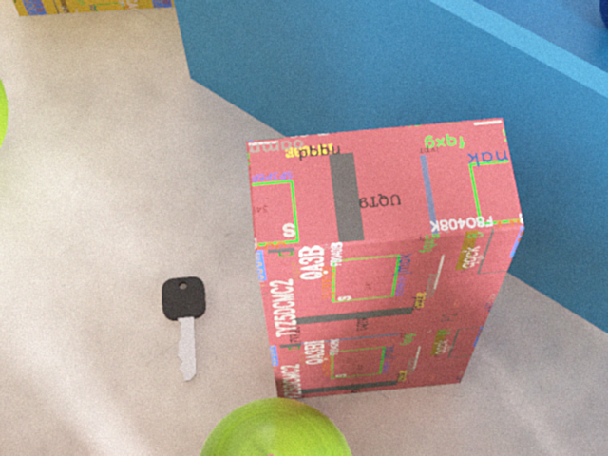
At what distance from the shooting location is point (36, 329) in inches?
19.96

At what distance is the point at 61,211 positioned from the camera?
1.749 ft

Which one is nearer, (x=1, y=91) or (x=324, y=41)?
(x=324, y=41)

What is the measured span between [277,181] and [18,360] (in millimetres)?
219

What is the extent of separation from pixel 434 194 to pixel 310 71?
155mm

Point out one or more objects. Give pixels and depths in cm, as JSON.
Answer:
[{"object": "box", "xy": [380, 252], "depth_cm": 33.9}]

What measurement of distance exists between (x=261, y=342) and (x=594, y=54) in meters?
0.237

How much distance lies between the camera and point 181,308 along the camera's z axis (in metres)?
0.506

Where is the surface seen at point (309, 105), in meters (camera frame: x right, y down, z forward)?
(0.002, -0.058, 0.503)

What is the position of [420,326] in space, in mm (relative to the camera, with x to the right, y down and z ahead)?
(45, 38, 410)

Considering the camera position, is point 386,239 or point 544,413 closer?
point 386,239

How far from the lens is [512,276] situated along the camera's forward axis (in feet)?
1.685

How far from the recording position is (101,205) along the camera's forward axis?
0.534 meters

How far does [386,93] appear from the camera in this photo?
17.64 inches

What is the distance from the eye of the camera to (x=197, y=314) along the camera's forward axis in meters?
0.505

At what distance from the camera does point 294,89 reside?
1.637 feet

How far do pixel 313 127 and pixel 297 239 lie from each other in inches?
7.68
